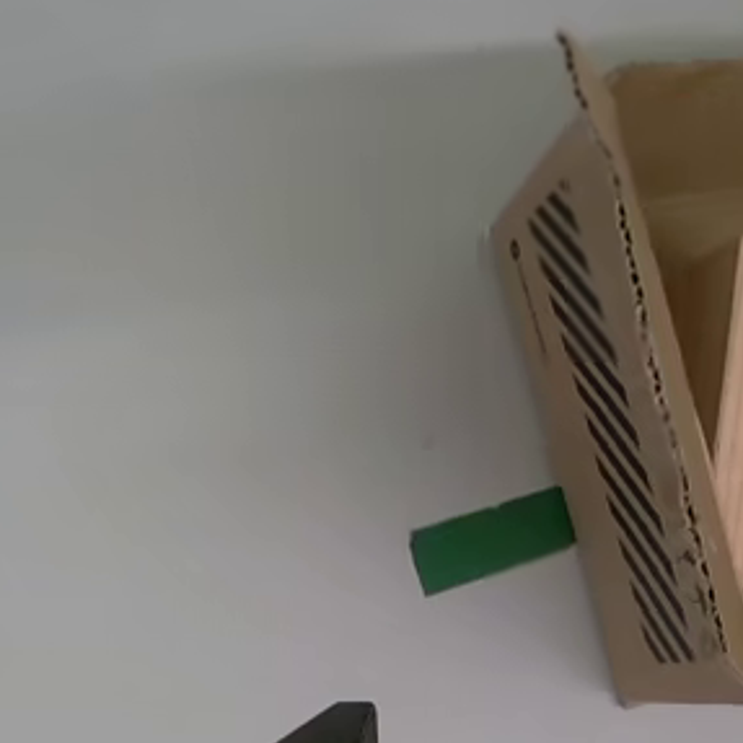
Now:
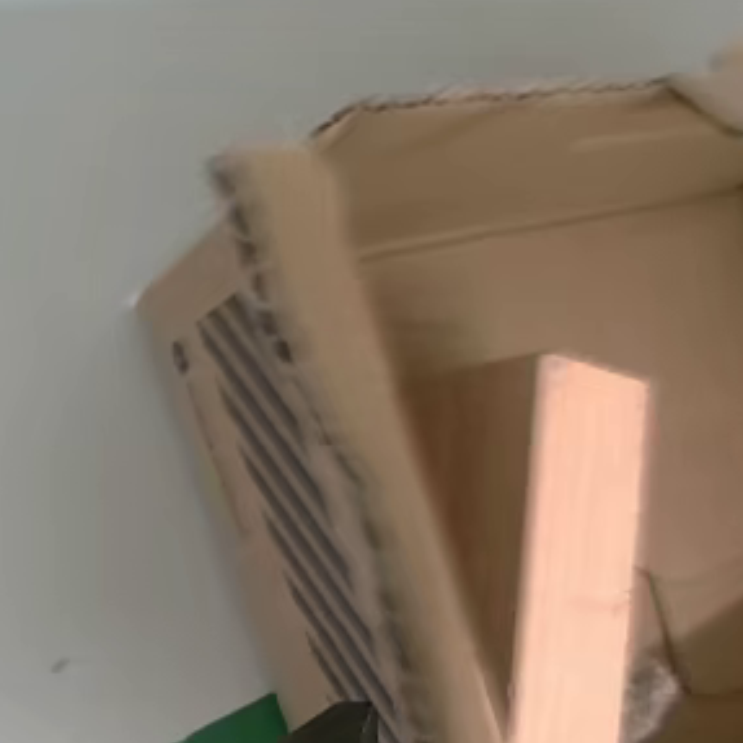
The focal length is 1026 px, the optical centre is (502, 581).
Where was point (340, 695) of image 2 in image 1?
[602, 451]
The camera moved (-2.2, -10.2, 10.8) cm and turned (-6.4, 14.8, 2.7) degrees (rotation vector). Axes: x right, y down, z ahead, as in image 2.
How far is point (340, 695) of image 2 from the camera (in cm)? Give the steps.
Match in image 1: (602, 451)
Lens distortion: small
Corrected for the turn = (602, 451) rotated by (6.4, -14.8, -2.7) degrees = (325, 332)
Disparity in y = 332 - 695 = -363 px
Pixels from centre = 332 - 581 = -249 px
Depth = (focal length * move down - pixels from centre * move ahead) / disparity = (1026 * (-10.2) - (-249) * 10.8) / (-363) = (-10465.2 - (-2689.2)) / (-363) = -7776 / (-363) = 21.4 cm
